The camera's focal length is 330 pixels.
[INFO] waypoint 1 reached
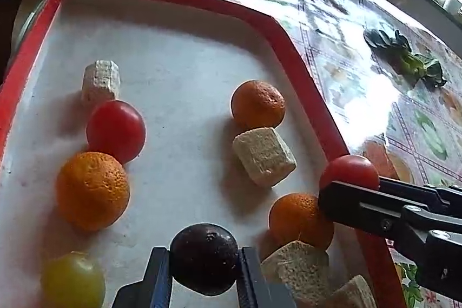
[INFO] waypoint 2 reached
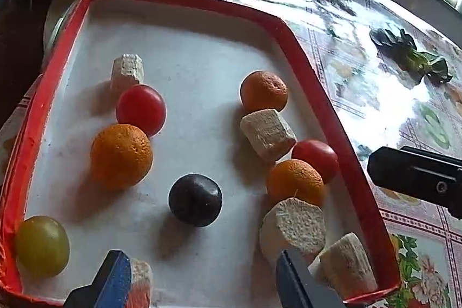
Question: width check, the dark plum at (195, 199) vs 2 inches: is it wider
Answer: No

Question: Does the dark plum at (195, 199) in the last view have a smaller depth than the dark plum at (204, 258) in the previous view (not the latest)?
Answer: No

